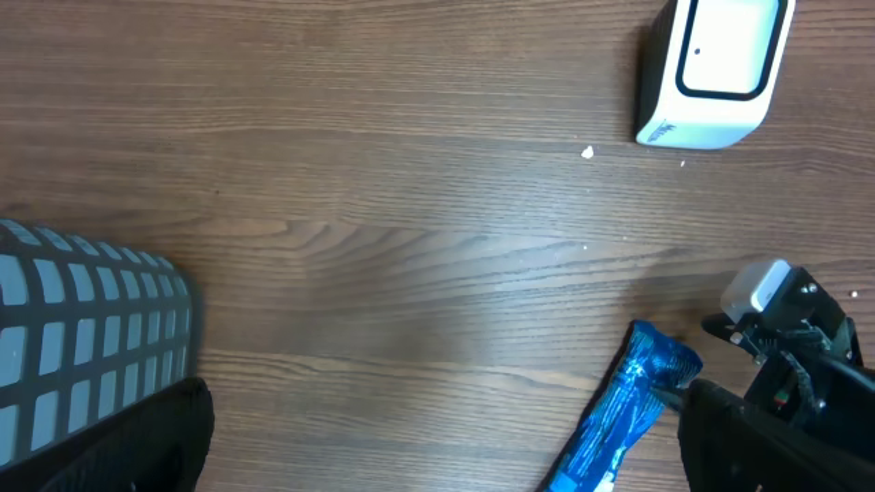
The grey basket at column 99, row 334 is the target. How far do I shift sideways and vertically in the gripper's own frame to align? left 198mm, then down 85mm
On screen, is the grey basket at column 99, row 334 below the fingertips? no
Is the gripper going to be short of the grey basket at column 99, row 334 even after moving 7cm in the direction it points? yes
